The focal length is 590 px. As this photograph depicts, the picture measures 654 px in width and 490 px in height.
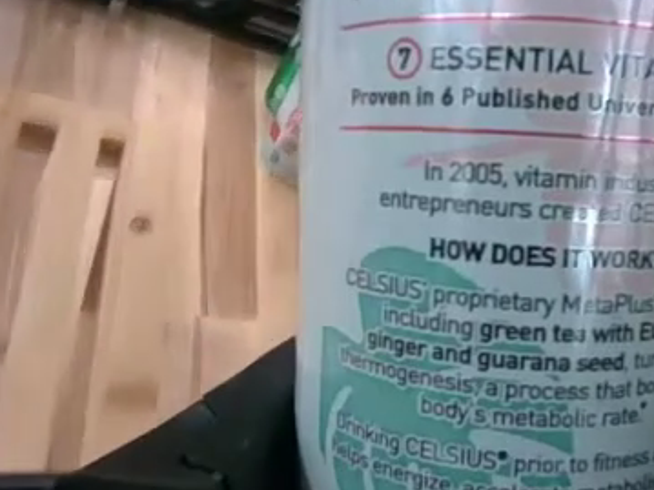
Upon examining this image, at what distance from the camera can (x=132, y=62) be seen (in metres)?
0.511

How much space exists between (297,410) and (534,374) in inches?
1.27

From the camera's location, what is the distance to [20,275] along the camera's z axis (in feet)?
0.688

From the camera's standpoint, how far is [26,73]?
464 mm

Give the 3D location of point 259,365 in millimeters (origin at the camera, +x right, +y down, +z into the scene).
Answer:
(-9, 17, 88)

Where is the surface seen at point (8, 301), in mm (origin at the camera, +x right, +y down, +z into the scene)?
(-99, 18, 204)

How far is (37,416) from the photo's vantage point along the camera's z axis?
0.189 meters

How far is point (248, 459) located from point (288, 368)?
23 millimetres

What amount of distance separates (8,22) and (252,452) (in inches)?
20.05

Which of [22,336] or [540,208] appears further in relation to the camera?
[22,336]

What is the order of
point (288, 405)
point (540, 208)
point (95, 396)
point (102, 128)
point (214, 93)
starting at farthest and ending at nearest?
point (214, 93) → point (102, 128) → point (95, 396) → point (288, 405) → point (540, 208)

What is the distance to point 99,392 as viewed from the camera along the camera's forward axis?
19.9 centimetres

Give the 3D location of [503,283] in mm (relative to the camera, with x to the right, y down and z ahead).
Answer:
(18, 4, 57)

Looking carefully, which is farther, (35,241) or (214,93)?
(214,93)

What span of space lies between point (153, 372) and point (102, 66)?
0.361 meters

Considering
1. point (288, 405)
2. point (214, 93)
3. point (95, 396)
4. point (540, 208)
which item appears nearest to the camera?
point (540, 208)

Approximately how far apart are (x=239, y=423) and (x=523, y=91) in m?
0.048

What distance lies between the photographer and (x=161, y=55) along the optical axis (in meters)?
0.527

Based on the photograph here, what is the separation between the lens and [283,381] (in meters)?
0.082

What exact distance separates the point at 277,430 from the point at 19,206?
7.22 inches

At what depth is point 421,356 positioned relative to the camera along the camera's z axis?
2.41 inches

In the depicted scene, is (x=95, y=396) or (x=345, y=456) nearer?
(x=345, y=456)

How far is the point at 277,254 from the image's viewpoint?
46.7cm
